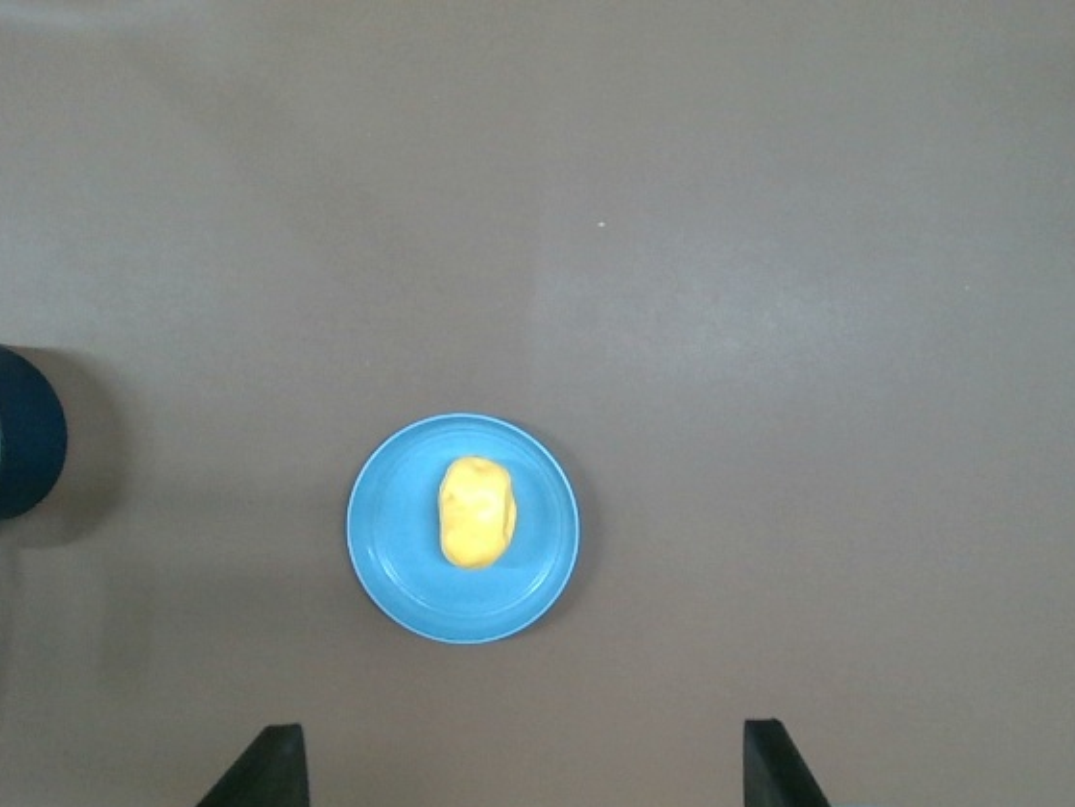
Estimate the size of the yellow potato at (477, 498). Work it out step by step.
Real size ≈ 9.0 cm
Endpoints: (477, 458), (477, 567)
Size in pixels = 567 − 458 = 109 px
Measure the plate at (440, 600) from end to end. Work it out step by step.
Real size ≈ 19.7 cm
Endpoints: (348, 528), (578, 528)
Size in pixels = 578 − 348 = 230 px
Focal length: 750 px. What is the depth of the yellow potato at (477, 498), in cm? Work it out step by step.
Depth = focal length × real size ÷ size in pixels = 750 × 9.0 ÷ 109 = 61.9 cm
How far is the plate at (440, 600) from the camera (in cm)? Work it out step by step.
Depth = focal length × real size ÷ size in pixels = 750 × 19.7 ÷ 230 = 64.2 cm
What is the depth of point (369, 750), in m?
0.674
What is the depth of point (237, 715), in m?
0.673
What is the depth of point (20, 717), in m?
0.678
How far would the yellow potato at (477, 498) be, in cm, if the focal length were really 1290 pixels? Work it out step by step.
Depth = focal length × real size ÷ size in pixels = 1290 × 9.0 ÷ 109 = 106.5 cm
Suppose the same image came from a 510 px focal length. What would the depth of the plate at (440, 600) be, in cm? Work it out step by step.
Depth = focal length × real size ÷ size in pixels = 510 × 19.7 ÷ 230 = 43.7 cm
